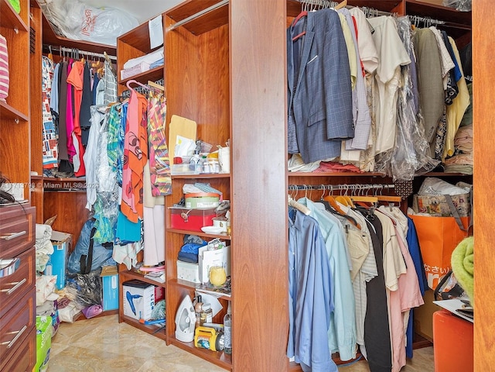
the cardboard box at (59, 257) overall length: 0.4 m
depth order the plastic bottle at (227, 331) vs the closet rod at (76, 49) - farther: the closet rod
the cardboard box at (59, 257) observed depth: 2.4 m
